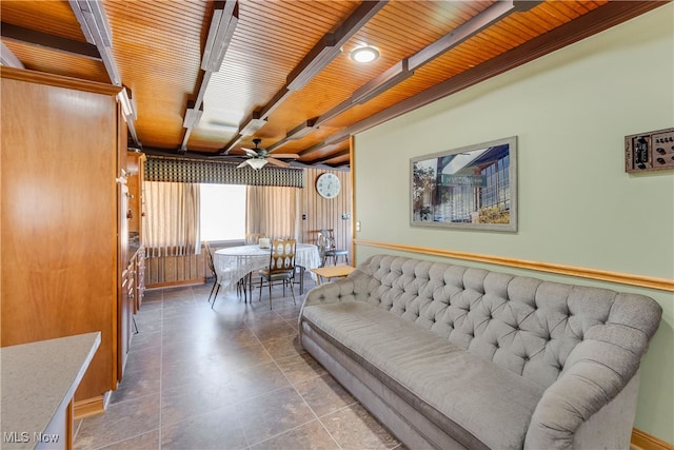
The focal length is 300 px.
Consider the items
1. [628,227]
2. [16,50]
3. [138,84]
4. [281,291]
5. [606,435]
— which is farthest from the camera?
[281,291]

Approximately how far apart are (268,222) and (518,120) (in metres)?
5.15

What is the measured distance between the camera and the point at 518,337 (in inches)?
73.8

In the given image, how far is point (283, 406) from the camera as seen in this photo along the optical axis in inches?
86.2

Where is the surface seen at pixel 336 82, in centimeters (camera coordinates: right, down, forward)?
(0, -132, 280)

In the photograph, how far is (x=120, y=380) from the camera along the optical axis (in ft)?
7.99

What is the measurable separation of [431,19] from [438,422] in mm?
2295

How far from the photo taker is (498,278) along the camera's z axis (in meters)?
2.14

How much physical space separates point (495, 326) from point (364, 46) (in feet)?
7.04

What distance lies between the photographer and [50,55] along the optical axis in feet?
7.39

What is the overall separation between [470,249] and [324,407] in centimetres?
169

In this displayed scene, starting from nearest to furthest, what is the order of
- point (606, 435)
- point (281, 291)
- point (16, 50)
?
point (606, 435)
point (16, 50)
point (281, 291)

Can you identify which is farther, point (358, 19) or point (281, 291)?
point (281, 291)

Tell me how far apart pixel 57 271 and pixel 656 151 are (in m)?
3.60

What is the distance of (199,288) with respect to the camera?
18.5 feet

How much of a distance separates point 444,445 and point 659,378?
1239 mm

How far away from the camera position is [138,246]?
4281 millimetres

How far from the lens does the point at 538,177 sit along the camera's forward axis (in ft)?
6.92

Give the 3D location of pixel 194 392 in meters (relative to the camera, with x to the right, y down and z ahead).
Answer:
(-1.12, 1.31, 2.36)

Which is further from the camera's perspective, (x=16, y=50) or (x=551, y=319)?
(x=16, y=50)

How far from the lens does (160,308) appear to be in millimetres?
4449

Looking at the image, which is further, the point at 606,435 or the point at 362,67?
the point at 362,67

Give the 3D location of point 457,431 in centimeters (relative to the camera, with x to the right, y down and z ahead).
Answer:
(57, 97, 142)
